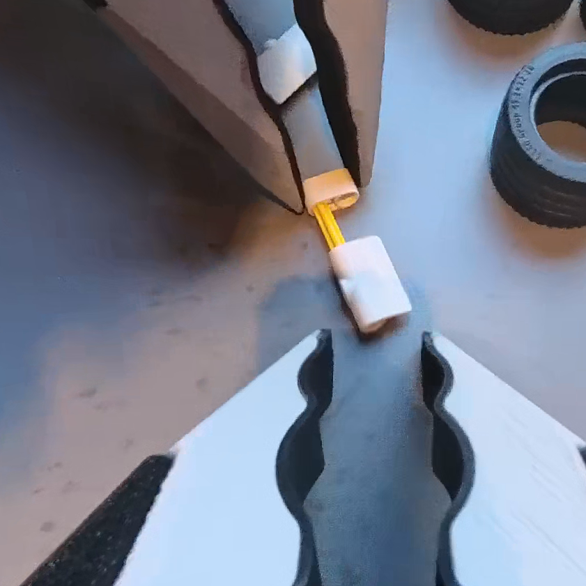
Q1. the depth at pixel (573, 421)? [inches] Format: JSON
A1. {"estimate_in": 5.3}

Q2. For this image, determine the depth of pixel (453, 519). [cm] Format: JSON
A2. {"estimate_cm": 7.4}

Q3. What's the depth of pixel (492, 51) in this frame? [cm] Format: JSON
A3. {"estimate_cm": 18.3}

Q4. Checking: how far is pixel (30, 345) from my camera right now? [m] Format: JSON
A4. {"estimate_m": 0.170}

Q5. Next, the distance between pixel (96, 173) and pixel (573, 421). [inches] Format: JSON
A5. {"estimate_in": 6.1}

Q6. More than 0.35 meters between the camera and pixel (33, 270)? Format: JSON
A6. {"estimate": false}

